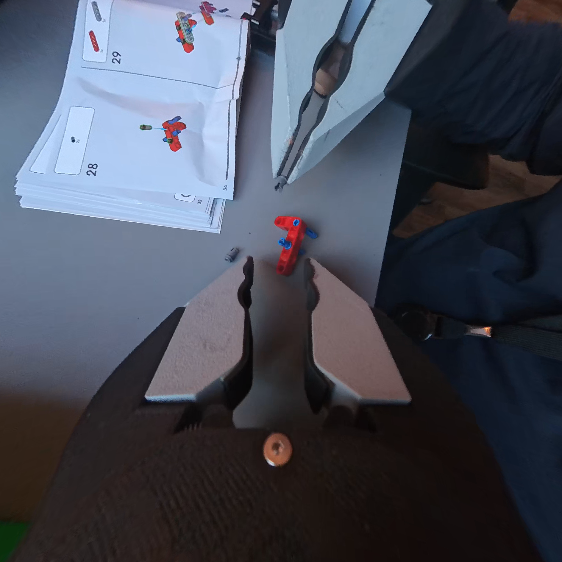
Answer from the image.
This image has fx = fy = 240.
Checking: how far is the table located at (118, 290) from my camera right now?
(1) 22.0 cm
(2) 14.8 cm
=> 2
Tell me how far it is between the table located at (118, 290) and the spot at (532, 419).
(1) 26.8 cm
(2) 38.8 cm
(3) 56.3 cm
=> 1
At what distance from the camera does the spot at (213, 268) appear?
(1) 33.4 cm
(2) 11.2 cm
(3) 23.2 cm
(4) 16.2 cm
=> 4
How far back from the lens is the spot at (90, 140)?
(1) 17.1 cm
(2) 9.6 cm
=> 1
